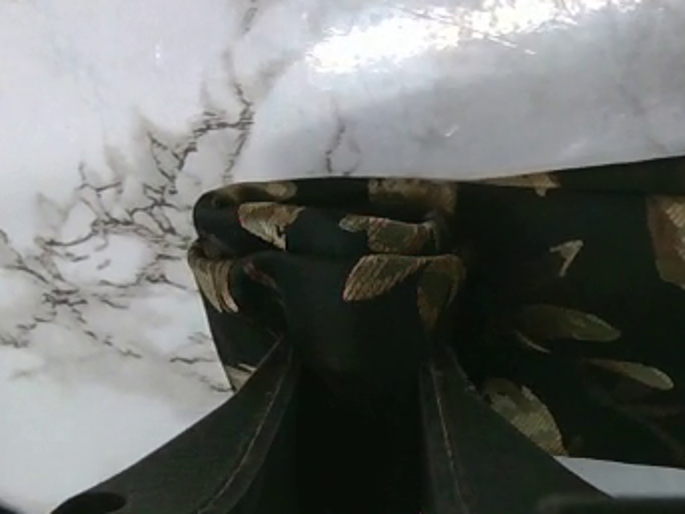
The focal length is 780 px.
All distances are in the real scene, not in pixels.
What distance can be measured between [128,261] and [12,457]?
0.281 ft

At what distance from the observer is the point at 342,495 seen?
4.91 inches

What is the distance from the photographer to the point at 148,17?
0.189 m

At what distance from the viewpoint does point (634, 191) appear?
141 millimetres

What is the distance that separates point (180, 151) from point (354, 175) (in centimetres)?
4.7

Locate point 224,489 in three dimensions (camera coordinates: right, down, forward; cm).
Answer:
(-1.2, 2.4, 8.2)

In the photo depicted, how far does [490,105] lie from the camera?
0.158 m

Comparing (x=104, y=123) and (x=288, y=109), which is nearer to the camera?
(x=288, y=109)

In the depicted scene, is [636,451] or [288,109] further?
[288,109]

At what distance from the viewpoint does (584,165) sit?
0.153 meters

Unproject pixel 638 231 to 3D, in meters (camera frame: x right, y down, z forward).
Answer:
(0.053, -0.005, 0.136)

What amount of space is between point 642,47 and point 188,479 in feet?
0.370

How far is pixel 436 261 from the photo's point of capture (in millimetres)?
125

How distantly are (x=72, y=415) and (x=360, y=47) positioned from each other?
0.453ft

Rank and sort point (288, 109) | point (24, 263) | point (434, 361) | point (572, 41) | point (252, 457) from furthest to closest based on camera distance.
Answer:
point (24, 263) → point (288, 109) → point (572, 41) → point (434, 361) → point (252, 457)

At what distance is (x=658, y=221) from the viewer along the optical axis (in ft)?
0.442

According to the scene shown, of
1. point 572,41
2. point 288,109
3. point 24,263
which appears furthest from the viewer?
point 24,263

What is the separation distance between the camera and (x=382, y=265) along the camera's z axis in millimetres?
119

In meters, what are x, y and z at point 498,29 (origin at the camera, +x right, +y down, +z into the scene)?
(0.031, -0.045, 0.154)

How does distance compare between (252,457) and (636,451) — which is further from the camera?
(636,451)

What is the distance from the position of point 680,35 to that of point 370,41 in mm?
62

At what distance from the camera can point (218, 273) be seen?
141 mm

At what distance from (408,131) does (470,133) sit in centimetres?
1.4
